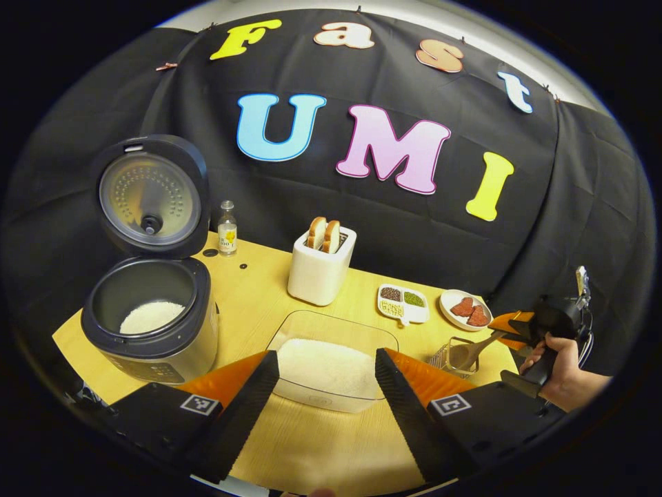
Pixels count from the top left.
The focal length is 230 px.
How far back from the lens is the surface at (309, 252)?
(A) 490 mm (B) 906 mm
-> (A)
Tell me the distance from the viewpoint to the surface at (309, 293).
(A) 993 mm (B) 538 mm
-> (B)
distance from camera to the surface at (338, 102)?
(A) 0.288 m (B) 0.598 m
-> (B)
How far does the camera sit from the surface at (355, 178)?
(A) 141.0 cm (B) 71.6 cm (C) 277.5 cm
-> (B)
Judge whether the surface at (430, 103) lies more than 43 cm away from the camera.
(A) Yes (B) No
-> (A)
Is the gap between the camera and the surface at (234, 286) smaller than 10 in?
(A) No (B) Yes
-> (A)
